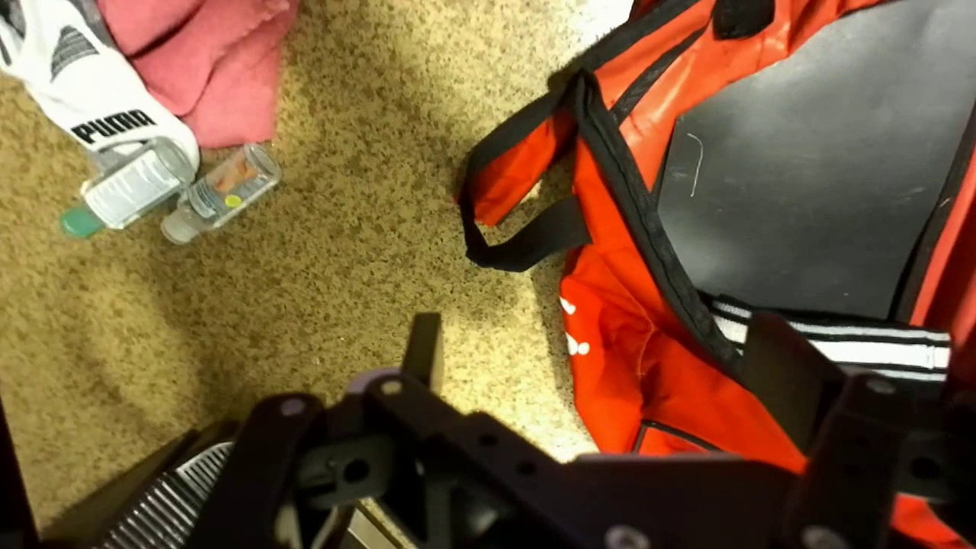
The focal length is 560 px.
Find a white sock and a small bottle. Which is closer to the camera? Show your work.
White sock: pixel (62, 58), depth: about 33.5 cm
Small bottle: pixel (225, 191), depth: about 40.5 cm
Compare the depths: 33.5 < 40.5
Answer: white sock
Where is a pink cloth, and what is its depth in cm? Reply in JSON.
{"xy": [198, 44], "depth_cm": 36.7}
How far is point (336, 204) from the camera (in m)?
0.44
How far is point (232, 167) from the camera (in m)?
0.40
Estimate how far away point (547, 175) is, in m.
0.43
